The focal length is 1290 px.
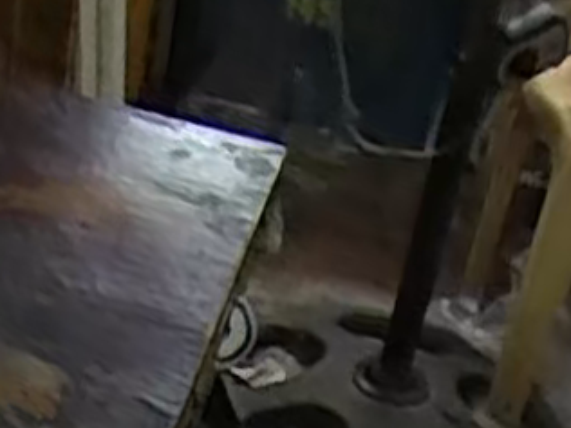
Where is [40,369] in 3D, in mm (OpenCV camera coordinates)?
(-103, 66, 541)

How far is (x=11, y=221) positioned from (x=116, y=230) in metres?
0.054

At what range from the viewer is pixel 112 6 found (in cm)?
184.1

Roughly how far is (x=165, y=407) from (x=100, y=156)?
22.1 centimetres

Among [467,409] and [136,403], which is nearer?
[136,403]

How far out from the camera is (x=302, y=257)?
188.8 centimetres

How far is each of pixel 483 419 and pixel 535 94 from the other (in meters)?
0.421

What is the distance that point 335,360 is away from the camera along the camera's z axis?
1.724 metres

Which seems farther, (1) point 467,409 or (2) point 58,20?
(2) point 58,20

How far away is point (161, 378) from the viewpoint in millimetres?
551

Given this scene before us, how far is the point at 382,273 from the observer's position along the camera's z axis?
1.858 m

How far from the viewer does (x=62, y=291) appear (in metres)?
0.591

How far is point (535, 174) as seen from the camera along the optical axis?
2074 millimetres

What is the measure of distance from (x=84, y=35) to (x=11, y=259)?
4.398 feet

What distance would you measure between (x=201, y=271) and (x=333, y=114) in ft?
5.995

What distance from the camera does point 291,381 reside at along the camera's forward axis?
67.18 inches

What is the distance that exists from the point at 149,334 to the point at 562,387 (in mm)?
1223

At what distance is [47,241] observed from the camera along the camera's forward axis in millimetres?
622

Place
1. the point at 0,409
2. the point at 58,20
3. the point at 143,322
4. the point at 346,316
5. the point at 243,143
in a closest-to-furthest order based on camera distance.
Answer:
the point at 0,409, the point at 143,322, the point at 243,143, the point at 346,316, the point at 58,20

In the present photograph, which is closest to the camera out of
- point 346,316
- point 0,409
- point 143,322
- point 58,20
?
point 0,409

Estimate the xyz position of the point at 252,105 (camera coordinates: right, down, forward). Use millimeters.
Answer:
(-60, -196, 2343)

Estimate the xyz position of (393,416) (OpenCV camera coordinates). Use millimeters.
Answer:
(133, 253, 1654)

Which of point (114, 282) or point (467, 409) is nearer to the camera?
point (114, 282)
